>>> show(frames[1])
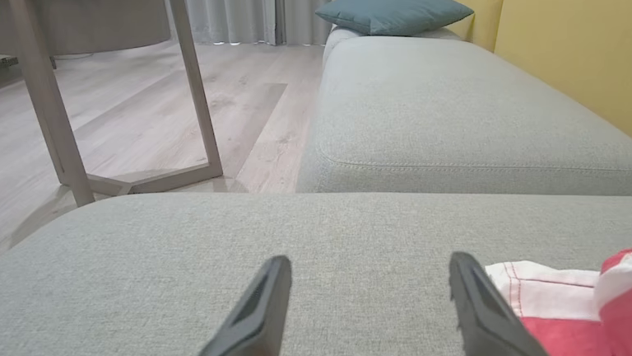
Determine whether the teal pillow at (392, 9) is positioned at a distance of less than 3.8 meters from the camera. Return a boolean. True
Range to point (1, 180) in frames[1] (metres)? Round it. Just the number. 1.32
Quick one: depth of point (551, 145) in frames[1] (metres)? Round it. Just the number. 0.57
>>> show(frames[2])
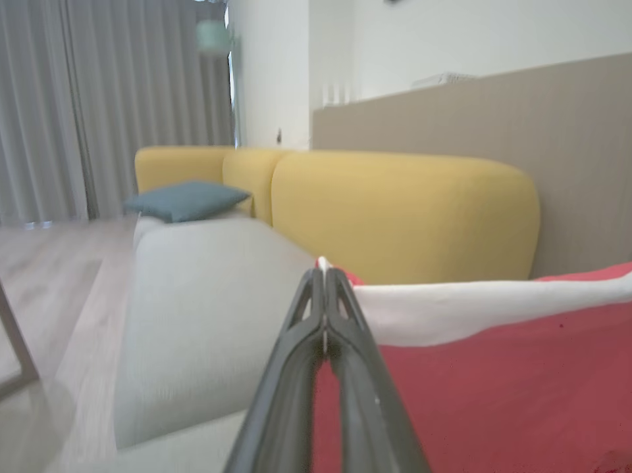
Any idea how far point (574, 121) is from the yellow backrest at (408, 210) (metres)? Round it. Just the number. 0.40
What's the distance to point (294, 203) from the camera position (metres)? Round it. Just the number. 1.33
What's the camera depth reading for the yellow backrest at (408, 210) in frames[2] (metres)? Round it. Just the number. 0.72
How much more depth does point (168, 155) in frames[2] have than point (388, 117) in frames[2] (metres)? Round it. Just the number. 1.31
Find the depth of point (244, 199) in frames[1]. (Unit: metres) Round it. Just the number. 0.41
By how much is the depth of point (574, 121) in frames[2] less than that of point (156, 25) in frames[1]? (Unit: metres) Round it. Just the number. 0.31
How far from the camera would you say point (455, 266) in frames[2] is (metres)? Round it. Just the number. 0.64
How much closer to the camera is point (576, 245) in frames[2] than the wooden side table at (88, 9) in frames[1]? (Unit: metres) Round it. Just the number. 0.16
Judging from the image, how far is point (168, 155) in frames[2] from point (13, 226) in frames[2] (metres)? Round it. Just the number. 1.69
